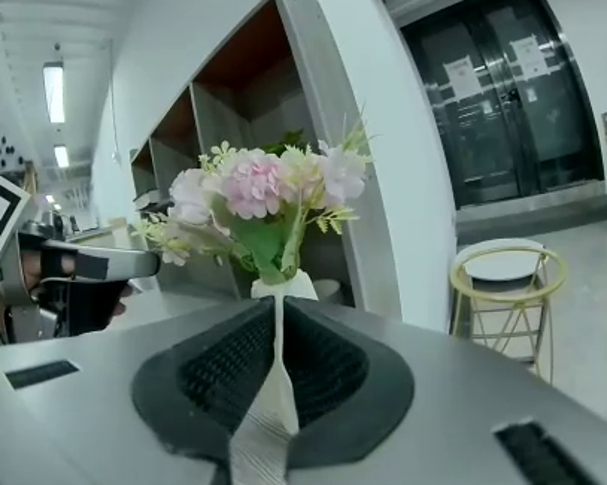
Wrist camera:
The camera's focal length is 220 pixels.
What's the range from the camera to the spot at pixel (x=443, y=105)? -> It's 230.6 centimeters away.
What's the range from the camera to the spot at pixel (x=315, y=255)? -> It's 47.8 centimeters away.
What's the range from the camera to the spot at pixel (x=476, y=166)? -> It's 238.2 centimeters away.
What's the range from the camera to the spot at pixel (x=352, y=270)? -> It's 26.3 centimeters away.
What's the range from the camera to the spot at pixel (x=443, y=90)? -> It's 222.4 centimeters away.
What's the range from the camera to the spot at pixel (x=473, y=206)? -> It's 255.5 centimeters away.
